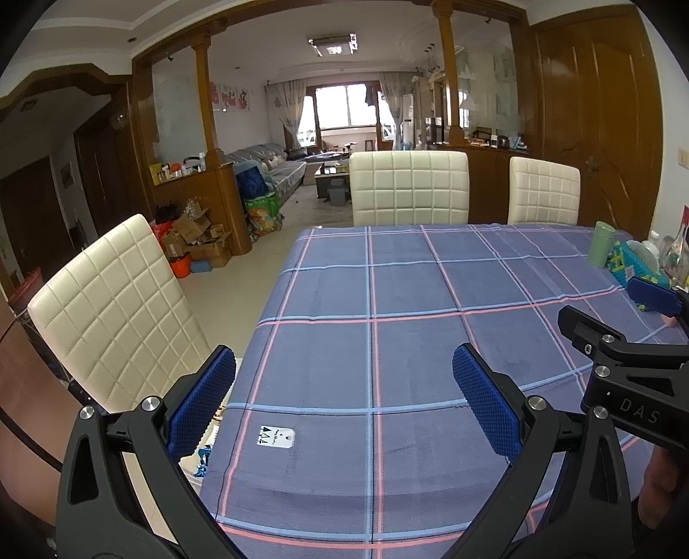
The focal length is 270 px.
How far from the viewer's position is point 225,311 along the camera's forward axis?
1.71 meters

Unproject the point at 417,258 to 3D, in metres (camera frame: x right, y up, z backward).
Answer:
(0.163, 0.040, -0.574)

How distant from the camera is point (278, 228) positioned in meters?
2.82

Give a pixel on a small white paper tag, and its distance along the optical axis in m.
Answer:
(276, 437), 0.261 m

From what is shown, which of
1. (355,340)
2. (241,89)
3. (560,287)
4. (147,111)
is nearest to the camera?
(355,340)

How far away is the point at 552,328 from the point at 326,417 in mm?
390

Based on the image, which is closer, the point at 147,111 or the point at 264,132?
the point at 147,111

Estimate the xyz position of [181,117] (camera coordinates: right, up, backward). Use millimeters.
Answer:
(-1556, 1528, -1862)

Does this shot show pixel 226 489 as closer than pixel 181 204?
Yes

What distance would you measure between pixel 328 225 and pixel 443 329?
2.53 metres

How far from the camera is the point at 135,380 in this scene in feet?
1.40

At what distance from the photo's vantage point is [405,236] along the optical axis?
0.67 meters

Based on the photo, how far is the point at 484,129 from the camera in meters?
1.97

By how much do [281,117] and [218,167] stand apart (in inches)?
159.26

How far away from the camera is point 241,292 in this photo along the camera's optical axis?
189.7 centimetres

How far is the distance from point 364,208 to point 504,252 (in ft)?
1.48

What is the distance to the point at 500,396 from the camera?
70 millimetres

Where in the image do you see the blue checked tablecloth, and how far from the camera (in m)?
[414, 301], 0.451 m

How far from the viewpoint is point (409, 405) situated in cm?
28.5
